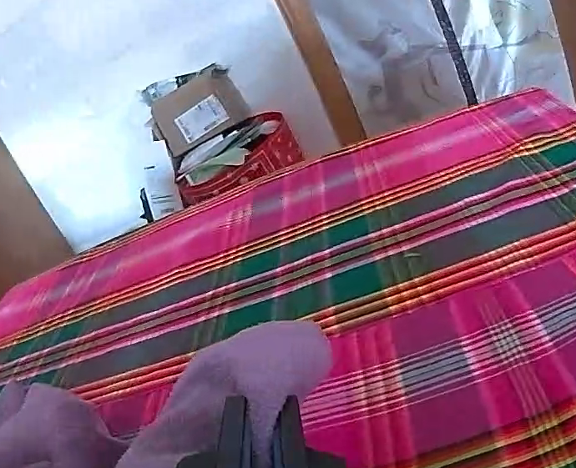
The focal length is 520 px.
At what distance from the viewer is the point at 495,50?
1.57 meters

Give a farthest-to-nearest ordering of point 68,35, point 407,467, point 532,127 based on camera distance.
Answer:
1. point 68,35
2. point 532,127
3. point 407,467

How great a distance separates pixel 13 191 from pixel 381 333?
1468 mm

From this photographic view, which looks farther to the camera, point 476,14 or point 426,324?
point 476,14

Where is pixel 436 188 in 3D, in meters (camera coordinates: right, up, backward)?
(0.123, 0.038, -0.412)

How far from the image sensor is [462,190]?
1.286ft

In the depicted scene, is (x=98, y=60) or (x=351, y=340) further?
(x=98, y=60)

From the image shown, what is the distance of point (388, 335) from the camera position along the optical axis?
0.29 meters

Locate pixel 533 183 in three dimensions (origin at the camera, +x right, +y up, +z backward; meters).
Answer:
(0.185, 0.040, -0.356)

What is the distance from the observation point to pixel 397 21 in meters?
1.54

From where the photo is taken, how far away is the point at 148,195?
1404 mm

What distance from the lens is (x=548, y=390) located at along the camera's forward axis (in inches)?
8.14

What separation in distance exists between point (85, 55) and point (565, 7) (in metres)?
1.46

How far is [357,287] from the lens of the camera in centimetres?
34.0

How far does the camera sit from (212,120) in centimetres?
128.4

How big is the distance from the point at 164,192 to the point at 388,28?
2.890 feet

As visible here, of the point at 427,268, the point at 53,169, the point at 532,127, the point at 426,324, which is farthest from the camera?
the point at 53,169

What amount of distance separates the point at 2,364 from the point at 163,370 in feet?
0.81

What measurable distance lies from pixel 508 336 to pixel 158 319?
0.28 meters

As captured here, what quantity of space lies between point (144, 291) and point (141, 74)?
1.06 m

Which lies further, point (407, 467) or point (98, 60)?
point (98, 60)

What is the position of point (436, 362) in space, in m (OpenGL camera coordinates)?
(0.078, -0.066, -0.254)

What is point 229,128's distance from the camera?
1.30 meters
